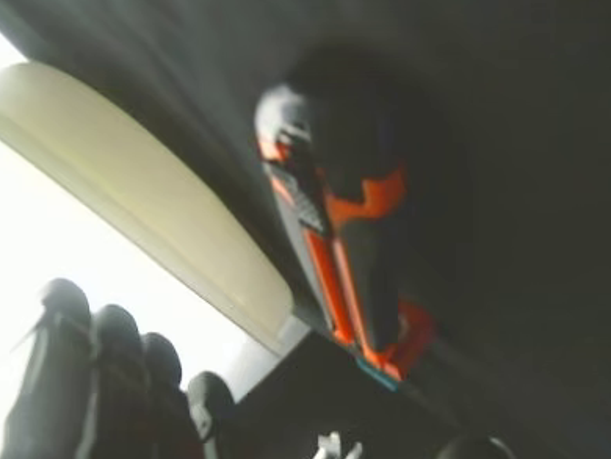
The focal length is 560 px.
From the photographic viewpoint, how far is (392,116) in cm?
8.8

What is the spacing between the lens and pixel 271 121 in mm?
98

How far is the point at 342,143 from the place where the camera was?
90mm

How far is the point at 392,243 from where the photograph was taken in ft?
0.361

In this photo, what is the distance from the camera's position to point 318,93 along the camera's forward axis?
0.289 ft

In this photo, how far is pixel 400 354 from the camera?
173 millimetres

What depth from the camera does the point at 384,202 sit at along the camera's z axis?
97mm
